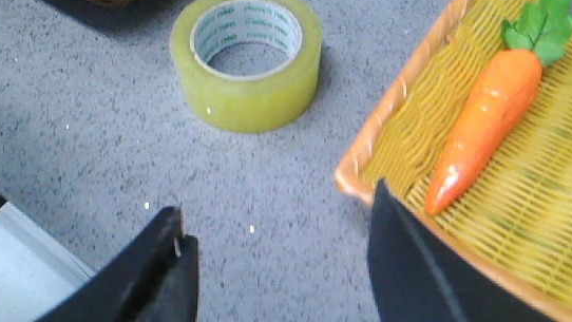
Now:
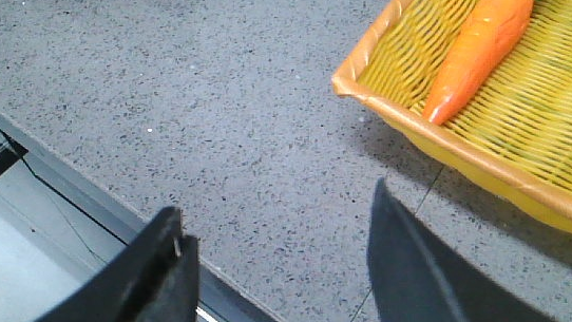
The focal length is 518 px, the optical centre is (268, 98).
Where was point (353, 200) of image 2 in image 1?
[355, 287]
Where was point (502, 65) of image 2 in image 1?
[509, 136]
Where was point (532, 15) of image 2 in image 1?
[540, 81]
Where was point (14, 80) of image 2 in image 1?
[7, 148]
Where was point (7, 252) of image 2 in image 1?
[8, 263]
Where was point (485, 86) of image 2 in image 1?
[492, 160]
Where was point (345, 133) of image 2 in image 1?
[347, 210]
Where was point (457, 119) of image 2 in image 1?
[463, 198]
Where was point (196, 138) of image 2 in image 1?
[195, 215]
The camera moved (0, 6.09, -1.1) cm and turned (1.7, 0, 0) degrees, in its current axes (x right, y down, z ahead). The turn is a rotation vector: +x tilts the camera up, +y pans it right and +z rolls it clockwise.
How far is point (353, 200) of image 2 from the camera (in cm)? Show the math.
Match in image 1: (355, 287)
Lens distortion: small
Without the rotation = (355, 287) rotated by (-1.7, 0, 0) degrees = (356, 305)
Parallax in y = 305 - 200 = 105 px
Pixels from centre = 305 - 98 = 207 px
Depth = (focal length * move down - pixels from centre * move ahead) / parallax = (518 * 6.09 - 207 * (-1.1)) / 105 = (3154.62 - (-227.7)) / 105 = 3382.32 / 105 = 32.2 cm
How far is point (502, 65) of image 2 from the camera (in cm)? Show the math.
Match in image 1: (509, 136)
Lens distortion: small
Without the rotation = (509, 136) rotated by (-1.7, 0, 0) degrees = (510, 151)
Parallax in y = 151 - 65 = 86 px
Pixels from centre = 151 - 98 = 53 px
Depth = (focal length * move down - pixels from centre * move ahead) / parallax = (518 * 6.09 - 53 * (-1.1)) / 86 = (3154.62 - (-58.3)) / 86 = 3212.92 / 86 = 37.4 cm
